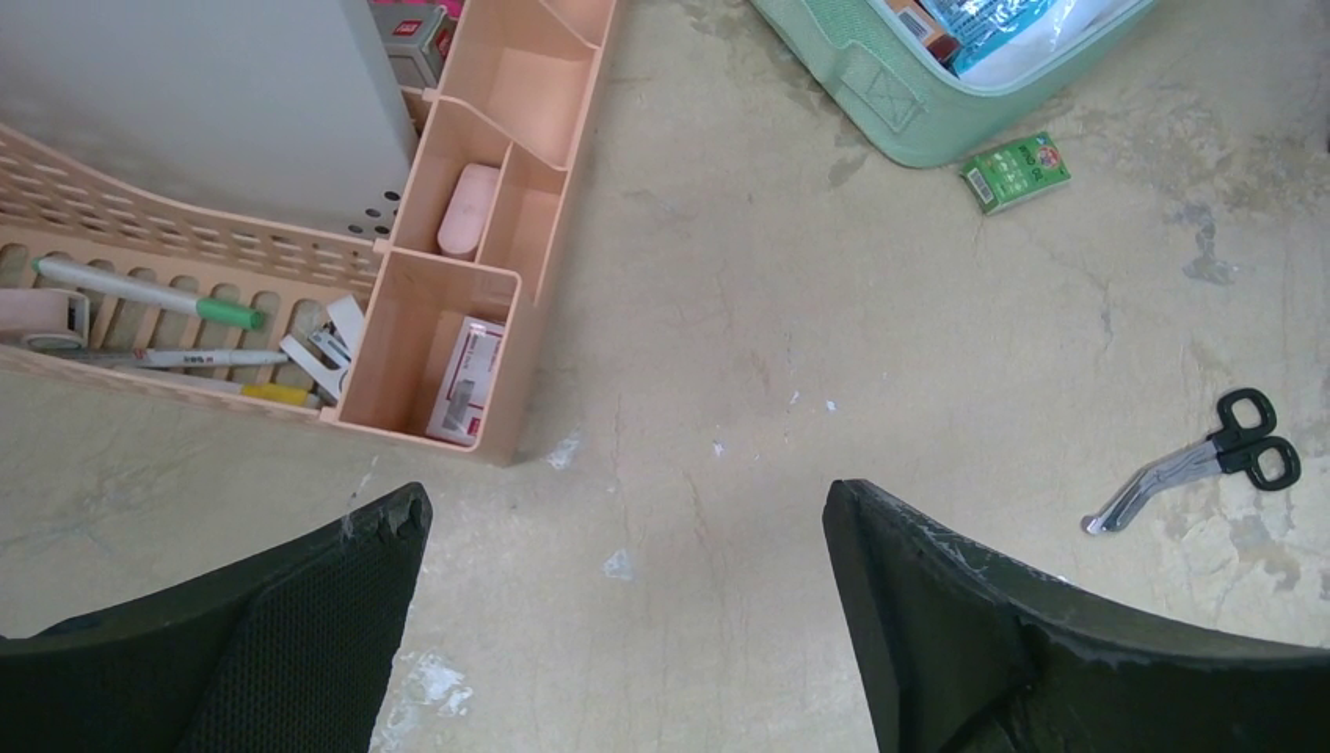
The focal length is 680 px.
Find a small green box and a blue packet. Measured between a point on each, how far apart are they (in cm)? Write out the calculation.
Small green box: pixel (1018, 171), depth ≈ 41.3 cm
Blue packet: pixel (971, 30), depth ≈ 40.8 cm
Offset across the image ≈ 9.1 cm
Depth offset = 41.3 - 40.8 = 0.5 cm
Straight-line distance = √(offset across the image² + depth offset²) = √(9.1² + 0.5²) = 9.1 cm
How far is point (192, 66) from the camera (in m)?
0.28
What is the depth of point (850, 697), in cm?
36.3
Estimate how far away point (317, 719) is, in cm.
10.2
